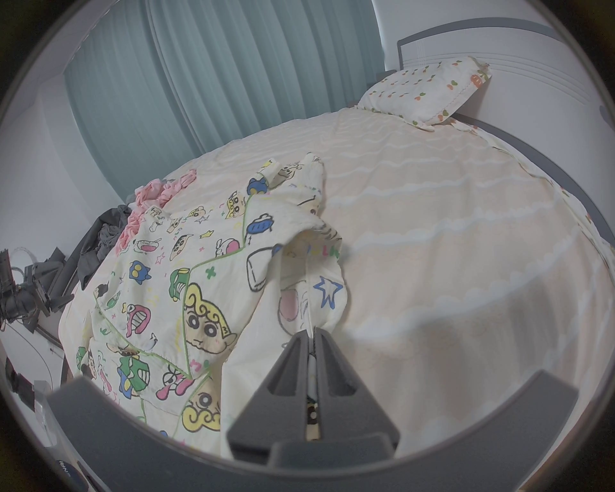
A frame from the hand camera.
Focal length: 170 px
Find the depth of the spot at pixel column 423, row 279. Use millimeters. Reply in plain English.
Answer: I'd say 111 mm.
Find the depth of the spot at pixel column 240, row 183. Use millimeters. Reply in plain English.
Answer: I'd say 322 mm.
Find the depth of the spot at pixel column 363, row 347. Use millimeters. Reply in plain English.
Answer: I'd say 93 mm.
Find the depth of the spot at pixel column 349, row 222. Use millimeters. Reply in plain English.
Answer: I'd say 175 mm.
Find the depth of the spot at pixel column 358, row 360. Use millimeters. Reply in plain English.
Answer: I'd say 88 mm.
Find the depth of the spot at pixel column 443, row 225. Use millimeters. Reply in plain English.
Answer: I'd say 137 mm.
